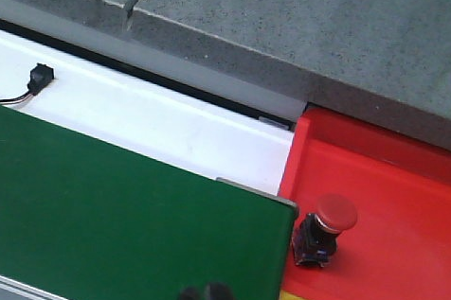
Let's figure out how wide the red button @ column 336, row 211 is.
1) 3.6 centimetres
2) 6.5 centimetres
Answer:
1
